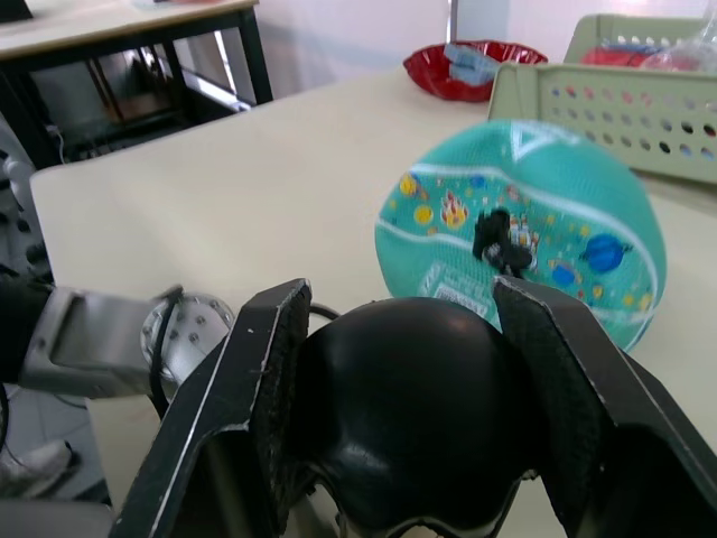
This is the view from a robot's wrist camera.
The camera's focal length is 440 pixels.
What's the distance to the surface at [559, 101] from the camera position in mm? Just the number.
477
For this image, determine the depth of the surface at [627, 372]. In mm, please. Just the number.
60
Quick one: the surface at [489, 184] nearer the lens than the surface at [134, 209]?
Yes.
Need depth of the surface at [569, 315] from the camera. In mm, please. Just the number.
70
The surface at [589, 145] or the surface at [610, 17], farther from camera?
surface at [610, 17]
